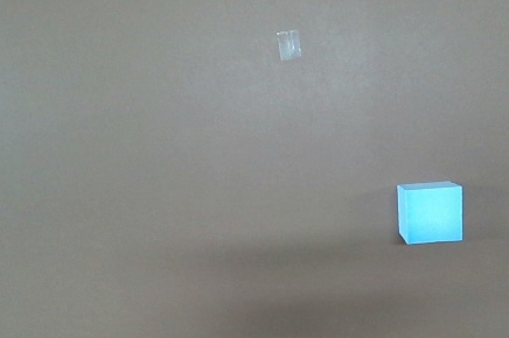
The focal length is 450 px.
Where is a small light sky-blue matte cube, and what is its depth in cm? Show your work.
Pixel: (431, 208)
Edges: (398, 214), (462, 210)
Size in the image = √((462 - 398)² + (214 - 210)²) = 64 px
True size ≈ 7.0 cm
Depth = focal length × true size / size in the image = 450 × 7.0 / 64 = 49.2 cm
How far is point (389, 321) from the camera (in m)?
0.575
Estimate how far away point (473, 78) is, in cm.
50.6
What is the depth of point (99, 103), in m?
0.521
